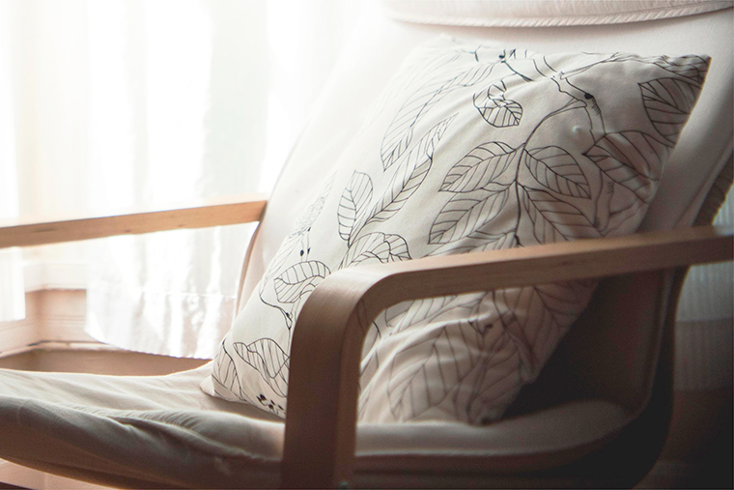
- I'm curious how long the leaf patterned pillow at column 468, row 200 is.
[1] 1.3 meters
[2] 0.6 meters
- 2
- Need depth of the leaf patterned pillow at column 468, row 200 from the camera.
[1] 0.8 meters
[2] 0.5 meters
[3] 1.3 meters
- 3
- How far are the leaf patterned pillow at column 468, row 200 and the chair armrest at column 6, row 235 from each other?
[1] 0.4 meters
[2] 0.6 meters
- 2
